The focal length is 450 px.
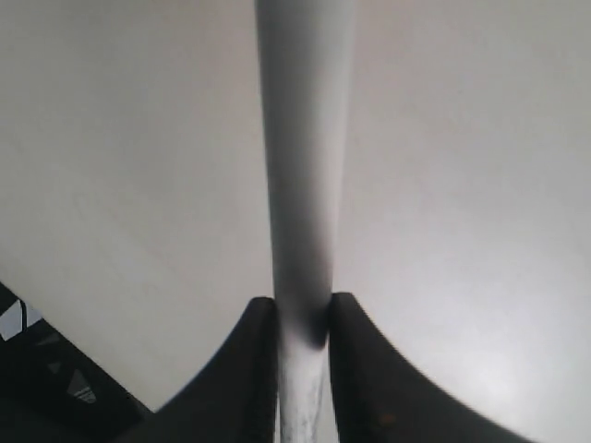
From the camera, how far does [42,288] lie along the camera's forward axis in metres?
0.231

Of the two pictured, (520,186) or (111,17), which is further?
(520,186)

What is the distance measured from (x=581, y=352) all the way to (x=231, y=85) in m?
0.256

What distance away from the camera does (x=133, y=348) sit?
251mm

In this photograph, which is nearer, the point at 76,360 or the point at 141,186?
the point at 141,186

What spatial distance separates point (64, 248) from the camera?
0.727 ft

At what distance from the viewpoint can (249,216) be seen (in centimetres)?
22.0

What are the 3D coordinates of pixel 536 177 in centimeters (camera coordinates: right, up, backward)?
(11.7, 1.3, -22.2)

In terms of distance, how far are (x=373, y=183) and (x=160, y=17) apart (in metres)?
0.117

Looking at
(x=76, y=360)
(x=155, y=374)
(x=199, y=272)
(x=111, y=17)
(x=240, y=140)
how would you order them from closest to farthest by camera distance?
(x=111, y=17) → (x=240, y=140) → (x=199, y=272) → (x=155, y=374) → (x=76, y=360)

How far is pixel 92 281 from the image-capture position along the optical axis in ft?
0.757

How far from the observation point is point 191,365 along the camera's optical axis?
260mm

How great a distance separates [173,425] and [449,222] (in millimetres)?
191

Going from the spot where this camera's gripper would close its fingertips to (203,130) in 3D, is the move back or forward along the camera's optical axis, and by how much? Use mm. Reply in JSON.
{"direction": "forward", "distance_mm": 81}

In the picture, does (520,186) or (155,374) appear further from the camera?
(155,374)

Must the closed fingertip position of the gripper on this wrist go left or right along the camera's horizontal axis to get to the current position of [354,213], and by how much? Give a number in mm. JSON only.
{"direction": "right", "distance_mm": 28}

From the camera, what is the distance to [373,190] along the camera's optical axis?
0.722 feet

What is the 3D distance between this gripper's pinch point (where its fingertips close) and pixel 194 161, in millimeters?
112

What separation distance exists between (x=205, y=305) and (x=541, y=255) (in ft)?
0.588

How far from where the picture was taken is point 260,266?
0.764 feet

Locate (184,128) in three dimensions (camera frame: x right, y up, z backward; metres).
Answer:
(-0.048, 0.033, -0.200)

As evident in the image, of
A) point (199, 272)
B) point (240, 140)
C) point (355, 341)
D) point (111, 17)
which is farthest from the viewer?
point (199, 272)

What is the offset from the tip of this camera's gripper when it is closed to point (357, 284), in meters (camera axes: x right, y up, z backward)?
(0.033, -0.009, -0.123)

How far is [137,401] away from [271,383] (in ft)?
0.689

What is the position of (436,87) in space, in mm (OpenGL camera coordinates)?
(62, 51, -201)

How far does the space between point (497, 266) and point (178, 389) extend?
192 mm

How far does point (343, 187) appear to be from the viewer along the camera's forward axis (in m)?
0.218
